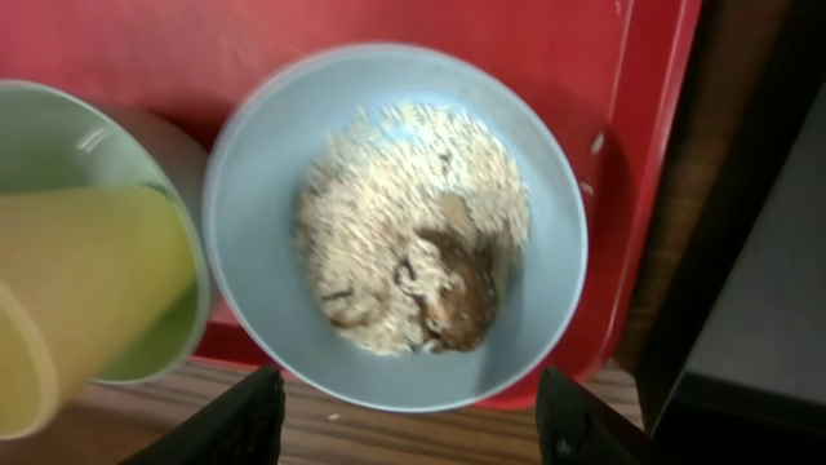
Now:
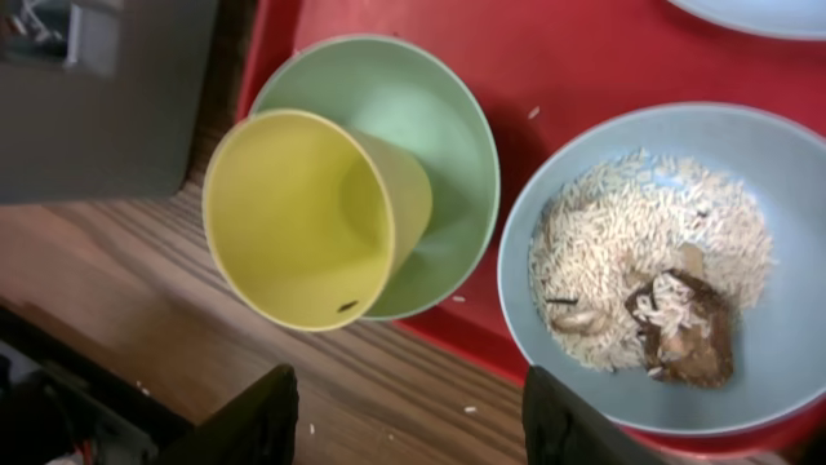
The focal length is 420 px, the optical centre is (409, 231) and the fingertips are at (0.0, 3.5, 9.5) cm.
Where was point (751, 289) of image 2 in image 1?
[518, 221]
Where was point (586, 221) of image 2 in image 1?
[334, 201]
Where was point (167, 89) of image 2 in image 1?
out of view
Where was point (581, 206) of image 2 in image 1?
[325, 187]
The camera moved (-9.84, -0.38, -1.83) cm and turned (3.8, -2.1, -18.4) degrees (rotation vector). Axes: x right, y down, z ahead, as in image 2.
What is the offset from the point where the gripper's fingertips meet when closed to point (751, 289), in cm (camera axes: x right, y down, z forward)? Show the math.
Match in image 1: (518, 221)
Lens distortion: small
Without the rotation = (518, 221) rotated by (-3.8, 2.1, 18.4) degrees = (528, 286)
Disparity in x = 528 - 751 = -223 px
Pixels from centre = 528 - 409 = 119 px
Depth = (focal length × move right - pixels from centre × move ahead) / disparity = (420 × (-9.84) - 119 × (-1.83)) / (-223) = (-4132.8 - (-217.77)) / (-223) = -3915.03 / (-223) = 17.6 cm
Right of the camera ≈ 14.6 cm
Down from the camera ≈ 2.5 cm
From the fingertips = (right, down, depth) - fingertips = (14.6, 2.5, 17.6) - (0.0, 3.5, 9.5) = (14.6, -1.0, 8.1) cm
Between the fingers? no
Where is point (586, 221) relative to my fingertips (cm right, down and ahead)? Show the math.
Match in image 1: (334, 201)
Lens distortion: small
Without the rotation = (334, 201) rotated by (-3.8, 2.1, 18.4) degrees = (359, 209)
Disparity in x = 359 - 586 = -227 px
Pixels from centre = 359 - 409 = -50 px
Depth = (focal length × move right - pixels from centre × move ahead) / disparity = (420 × (-9.84) - (-50) × (-1.83)) / (-227) = (-4132.8 - 91.5) / (-227) = -4224.3 / (-227) = 18.6 cm
Right of the camera = (x - centre x) × depth / focal length = (586 - 409) × 18.6 / 420 = 7.8 cm
Down from the camera = (y - centre y) × depth / focal length = (221 - 231) × 18.6 / 420 = -0.4 cm
From the fingertips = (right, down, depth) - fingertips = (7.8, -0.4, 18.6) - (0.0, 3.5, 9.5) = (7.8, -3.9, 9.1) cm
Between the fingers? no
